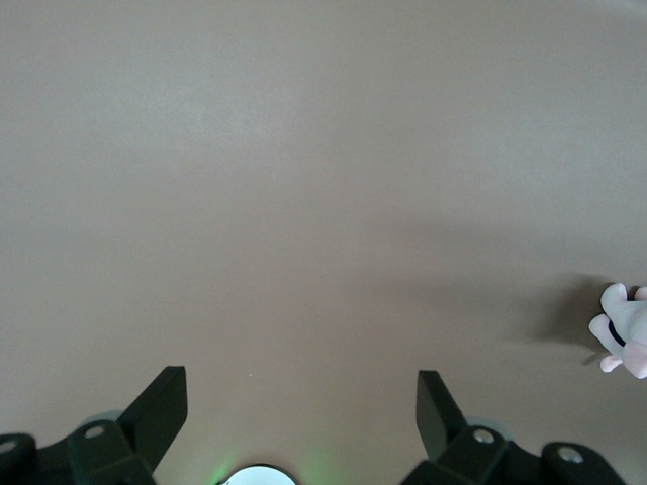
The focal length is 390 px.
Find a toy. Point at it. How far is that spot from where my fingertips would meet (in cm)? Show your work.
Where the fingertips would meet: pixel (301, 394), depth ~ 16.4 cm
Toy: pixel (621, 327), depth ~ 57.6 cm
Ahead = object depth - fingertip depth = 57.6 - 16.4 = 41.2 cm
Right of the fingertips ~ 44.7 cm
Down from the fingertips ~ 5.8 cm
Distance = sqrt(ahead**2 + right**2 + down**2) = sqrt(41.2**2 + 44.7**2 + 5.8**2) = 61.1 cm
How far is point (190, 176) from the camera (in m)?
0.589
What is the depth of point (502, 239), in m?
0.607
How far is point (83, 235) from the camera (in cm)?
60.9
